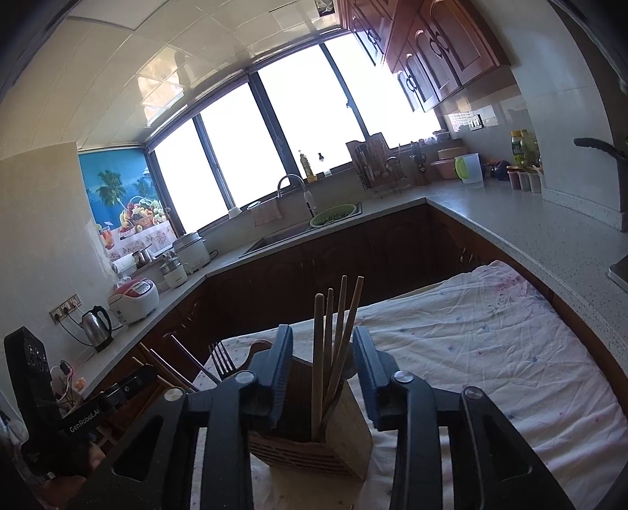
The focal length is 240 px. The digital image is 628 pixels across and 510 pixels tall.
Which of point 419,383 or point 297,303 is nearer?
point 419,383

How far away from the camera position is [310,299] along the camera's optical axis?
1.430 metres

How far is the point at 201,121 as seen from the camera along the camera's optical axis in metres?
1.755

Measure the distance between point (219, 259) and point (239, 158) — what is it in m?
0.900

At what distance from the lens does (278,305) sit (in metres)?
1.481

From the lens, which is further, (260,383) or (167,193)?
(167,193)

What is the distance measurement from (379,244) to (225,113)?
177.6 centimetres

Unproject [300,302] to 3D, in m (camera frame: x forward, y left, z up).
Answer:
(1.448, 0.110, -0.200)

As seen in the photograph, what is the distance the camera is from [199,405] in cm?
6.4

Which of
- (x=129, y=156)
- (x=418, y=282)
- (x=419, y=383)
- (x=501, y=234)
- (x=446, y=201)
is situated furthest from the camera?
(x=129, y=156)

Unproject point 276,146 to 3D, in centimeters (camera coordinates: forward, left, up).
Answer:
(177.8, 34.5, 100.1)

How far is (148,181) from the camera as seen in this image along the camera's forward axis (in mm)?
1850

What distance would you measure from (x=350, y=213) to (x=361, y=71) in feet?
4.170

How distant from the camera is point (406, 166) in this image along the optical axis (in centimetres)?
139.6

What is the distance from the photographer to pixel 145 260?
1.547 meters

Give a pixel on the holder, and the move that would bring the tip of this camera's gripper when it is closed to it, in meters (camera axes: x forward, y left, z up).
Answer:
[342, 439], offset (0.044, -0.019, -0.113)

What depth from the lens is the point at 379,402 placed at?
71 mm

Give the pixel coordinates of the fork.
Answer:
(222, 361)

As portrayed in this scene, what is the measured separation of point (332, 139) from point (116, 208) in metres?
1.888
